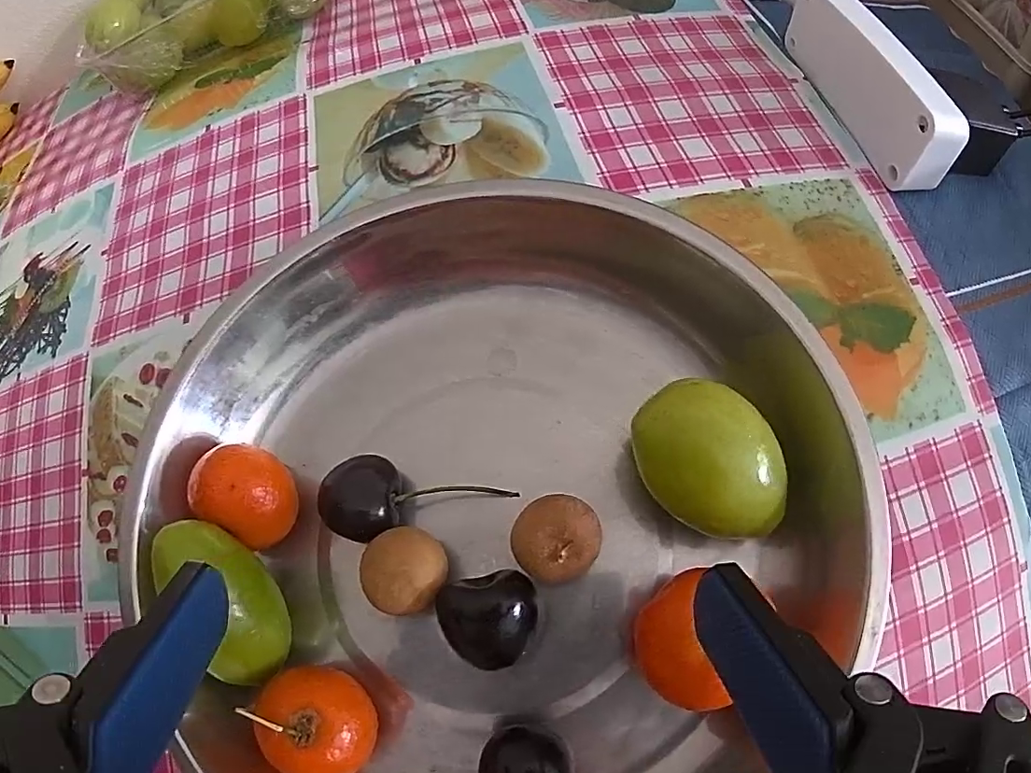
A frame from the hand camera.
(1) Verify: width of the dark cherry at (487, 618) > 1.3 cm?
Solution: Yes
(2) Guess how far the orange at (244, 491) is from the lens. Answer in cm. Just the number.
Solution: 16.6
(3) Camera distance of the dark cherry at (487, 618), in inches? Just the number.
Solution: 5.9
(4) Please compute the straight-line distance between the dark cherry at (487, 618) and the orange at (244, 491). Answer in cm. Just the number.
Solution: 8.2
